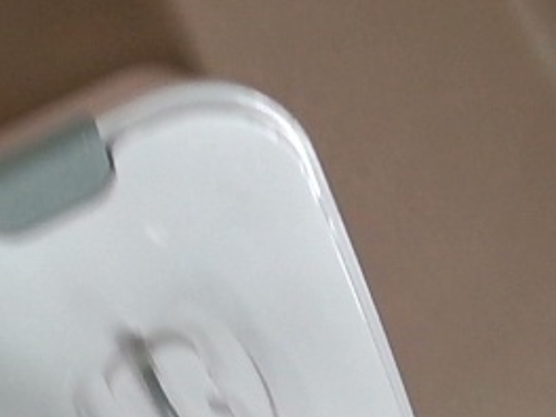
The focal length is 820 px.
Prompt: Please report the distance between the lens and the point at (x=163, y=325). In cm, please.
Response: 40.5 centimetres

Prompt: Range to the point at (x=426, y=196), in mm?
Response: 608 millimetres

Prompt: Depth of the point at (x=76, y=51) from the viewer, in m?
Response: 0.494 metres

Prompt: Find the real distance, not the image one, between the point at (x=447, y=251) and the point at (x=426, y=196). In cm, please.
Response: 5.4 centimetres

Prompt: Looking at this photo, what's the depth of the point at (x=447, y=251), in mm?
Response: 634 millimetres

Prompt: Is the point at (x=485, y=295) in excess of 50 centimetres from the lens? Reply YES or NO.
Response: YES

